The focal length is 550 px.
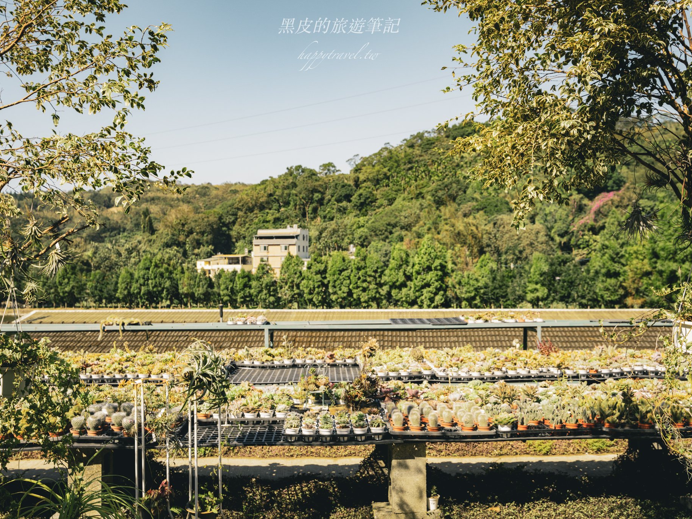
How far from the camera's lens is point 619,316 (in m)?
23.2

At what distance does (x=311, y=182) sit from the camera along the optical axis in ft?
216

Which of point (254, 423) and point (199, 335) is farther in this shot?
point (199, 335)

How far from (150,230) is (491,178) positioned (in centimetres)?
6367

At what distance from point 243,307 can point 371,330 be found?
2576 centimetres

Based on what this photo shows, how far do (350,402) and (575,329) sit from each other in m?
7.83

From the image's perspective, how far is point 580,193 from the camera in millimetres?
48027

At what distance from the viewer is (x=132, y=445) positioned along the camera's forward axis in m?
5.77

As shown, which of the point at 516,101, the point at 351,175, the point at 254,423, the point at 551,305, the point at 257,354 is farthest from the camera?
the point at 351,175

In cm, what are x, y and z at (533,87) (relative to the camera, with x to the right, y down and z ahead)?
(187, -172, 552)

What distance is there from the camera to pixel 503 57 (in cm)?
570

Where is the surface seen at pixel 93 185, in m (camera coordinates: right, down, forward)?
(-2.11, -0.62, 4.58)

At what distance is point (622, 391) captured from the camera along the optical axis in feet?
21.8

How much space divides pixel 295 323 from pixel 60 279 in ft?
102

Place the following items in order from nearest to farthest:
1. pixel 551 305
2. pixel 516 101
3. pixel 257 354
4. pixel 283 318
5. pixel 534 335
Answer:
pixel 516 101 < pixel 257 354 < pixel 534 335 < pixel 283 318 < pixel 551 305

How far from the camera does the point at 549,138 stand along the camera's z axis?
4697 millimetres

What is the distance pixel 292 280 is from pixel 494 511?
30.6m

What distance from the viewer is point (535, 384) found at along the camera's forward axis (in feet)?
27.6

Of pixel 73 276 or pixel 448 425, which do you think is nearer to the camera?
pixel 448 425

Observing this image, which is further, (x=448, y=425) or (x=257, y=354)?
(x=257, y=354)

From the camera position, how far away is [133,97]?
14.8ft

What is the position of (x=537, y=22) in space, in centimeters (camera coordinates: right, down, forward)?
(190, -236, 549)

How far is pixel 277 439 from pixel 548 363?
5079 mm
